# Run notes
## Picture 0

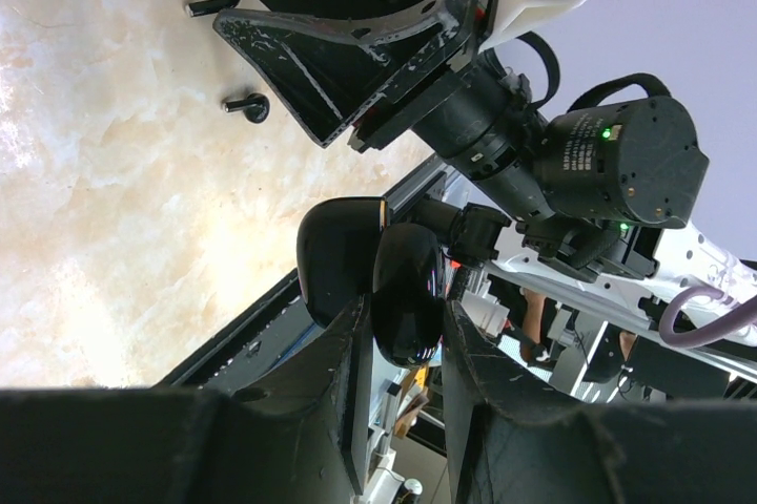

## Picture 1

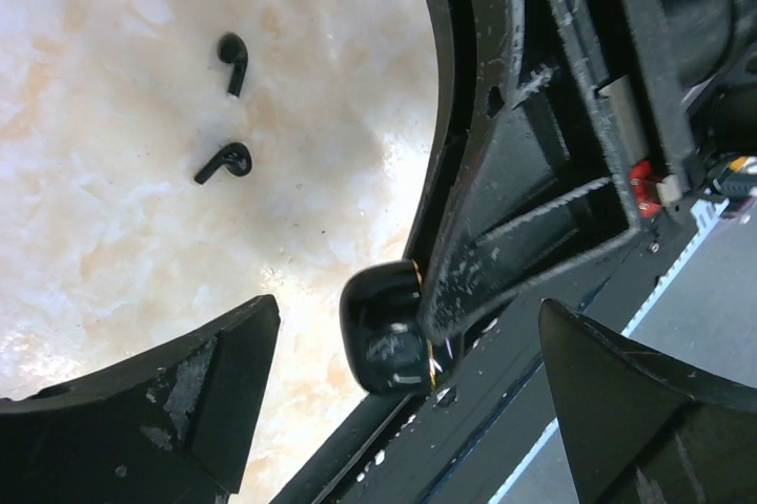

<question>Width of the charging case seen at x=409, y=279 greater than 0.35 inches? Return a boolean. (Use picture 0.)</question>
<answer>True</answer>
